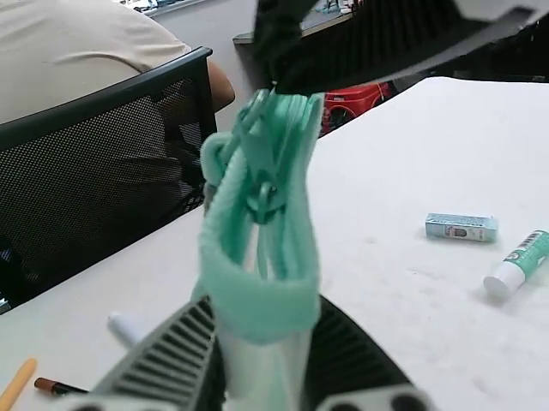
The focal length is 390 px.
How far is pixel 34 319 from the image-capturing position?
1.402ft

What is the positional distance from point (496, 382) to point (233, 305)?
0.209 metres

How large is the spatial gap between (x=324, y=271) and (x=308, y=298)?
0.262m

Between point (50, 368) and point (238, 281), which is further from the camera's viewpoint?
point (50, 368)

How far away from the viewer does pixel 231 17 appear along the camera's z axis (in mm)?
2252

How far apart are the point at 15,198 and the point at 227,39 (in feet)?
6.437

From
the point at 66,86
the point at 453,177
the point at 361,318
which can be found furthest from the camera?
the point at 66,86

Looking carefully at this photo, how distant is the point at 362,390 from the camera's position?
87mm

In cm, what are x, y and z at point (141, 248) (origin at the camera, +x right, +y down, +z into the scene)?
(-16.2, 5.0, 46.9)

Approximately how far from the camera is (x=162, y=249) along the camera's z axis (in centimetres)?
45.3

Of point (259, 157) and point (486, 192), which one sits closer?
point (259, 157)

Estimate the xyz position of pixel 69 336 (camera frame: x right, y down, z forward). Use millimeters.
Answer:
(-203, 128, 384)

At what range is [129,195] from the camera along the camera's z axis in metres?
0.659

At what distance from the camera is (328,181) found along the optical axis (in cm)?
48.6

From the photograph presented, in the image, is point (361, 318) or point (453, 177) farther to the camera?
point (453, 177)

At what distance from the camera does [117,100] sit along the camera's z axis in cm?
57.5

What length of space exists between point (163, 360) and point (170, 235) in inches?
15.23

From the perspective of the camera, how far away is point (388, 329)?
0.283 metres

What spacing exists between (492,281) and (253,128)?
24.2 centimetres

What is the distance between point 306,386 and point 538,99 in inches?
22.84

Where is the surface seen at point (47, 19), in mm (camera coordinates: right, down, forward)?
(-357, -297, 608)

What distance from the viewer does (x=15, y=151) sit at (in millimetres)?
526

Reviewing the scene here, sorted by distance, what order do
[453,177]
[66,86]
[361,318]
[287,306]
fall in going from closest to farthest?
[287,306], [361,318], [453,177], [66,86]
